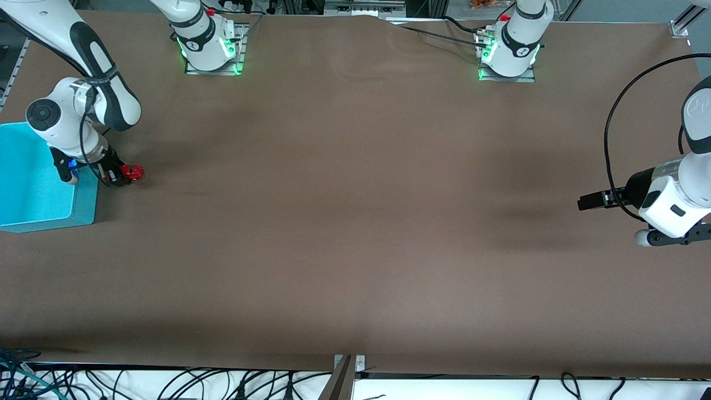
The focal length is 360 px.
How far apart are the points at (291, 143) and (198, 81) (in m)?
0.410
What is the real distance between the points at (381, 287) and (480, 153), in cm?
52.9
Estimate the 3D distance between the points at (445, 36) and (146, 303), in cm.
128.8
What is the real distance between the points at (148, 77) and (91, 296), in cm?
73.1
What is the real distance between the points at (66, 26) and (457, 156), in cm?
101.2
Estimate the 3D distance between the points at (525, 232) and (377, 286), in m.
0.468
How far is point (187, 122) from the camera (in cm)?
119.1
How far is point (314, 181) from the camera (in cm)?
112.4
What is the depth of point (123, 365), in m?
0.964
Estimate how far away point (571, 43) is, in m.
1.292
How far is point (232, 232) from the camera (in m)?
1.073
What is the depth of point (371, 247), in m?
1.063
